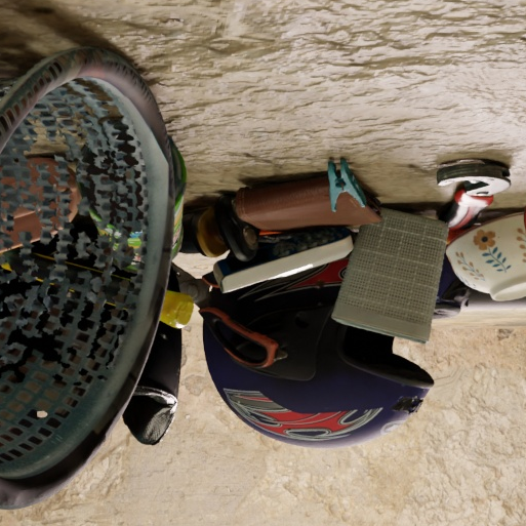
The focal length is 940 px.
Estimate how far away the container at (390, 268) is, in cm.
88.7
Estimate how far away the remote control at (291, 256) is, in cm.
84.4
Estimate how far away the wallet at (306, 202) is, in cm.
79.3
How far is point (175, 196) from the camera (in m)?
0.66
